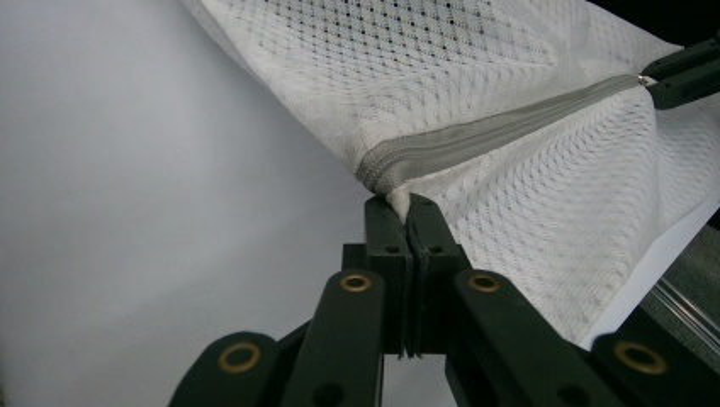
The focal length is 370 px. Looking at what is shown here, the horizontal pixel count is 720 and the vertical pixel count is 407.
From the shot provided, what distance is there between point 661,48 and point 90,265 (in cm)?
36.5

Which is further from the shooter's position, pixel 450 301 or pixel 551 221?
pixel 551 221

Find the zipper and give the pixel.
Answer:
[500, 128]

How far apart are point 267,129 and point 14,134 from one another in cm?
10.0

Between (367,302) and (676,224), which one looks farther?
(676,224)

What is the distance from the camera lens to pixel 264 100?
19.2 centimetres

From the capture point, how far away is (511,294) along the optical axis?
0.068 meters

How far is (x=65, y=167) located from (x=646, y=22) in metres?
0.551

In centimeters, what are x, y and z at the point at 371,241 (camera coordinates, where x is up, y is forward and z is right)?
(-0.9, 8.5, 0.2)

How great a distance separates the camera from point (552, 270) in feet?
0.541

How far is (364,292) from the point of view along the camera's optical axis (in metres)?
0.069

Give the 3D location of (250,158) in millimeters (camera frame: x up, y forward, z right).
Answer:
(21, 168, -50)

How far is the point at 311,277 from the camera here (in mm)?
141

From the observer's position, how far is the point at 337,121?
129 mm

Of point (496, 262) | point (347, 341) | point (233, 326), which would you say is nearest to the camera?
point (347, 341)

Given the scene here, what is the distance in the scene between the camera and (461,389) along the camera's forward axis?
0.069m

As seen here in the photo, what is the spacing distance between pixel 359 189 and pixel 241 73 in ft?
0.312

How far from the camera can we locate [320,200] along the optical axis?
16.3 centimetres
